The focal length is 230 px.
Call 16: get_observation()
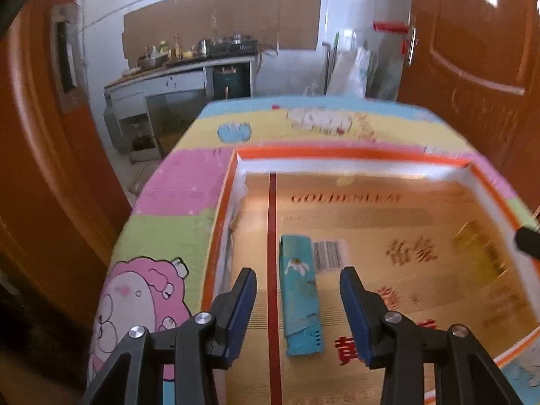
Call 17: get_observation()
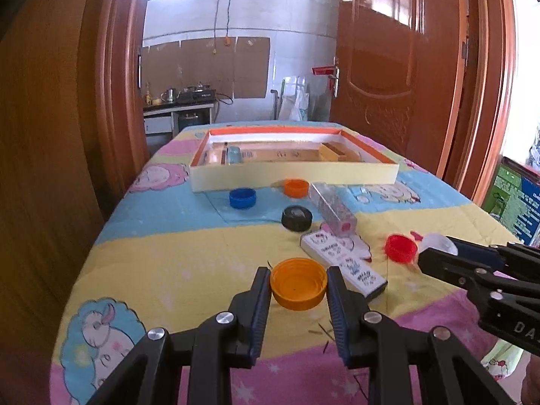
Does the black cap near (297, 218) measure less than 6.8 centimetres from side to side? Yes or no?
yes
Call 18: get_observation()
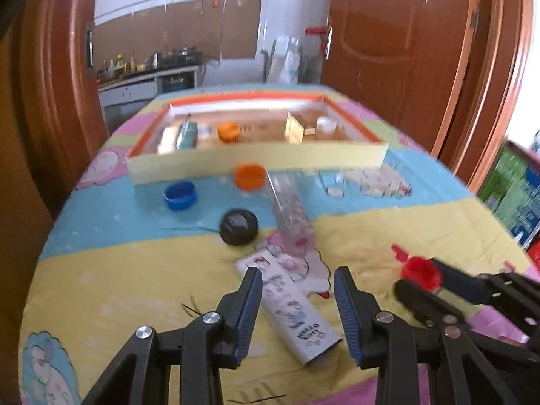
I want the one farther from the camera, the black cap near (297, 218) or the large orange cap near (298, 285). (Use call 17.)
The black cap is farther.
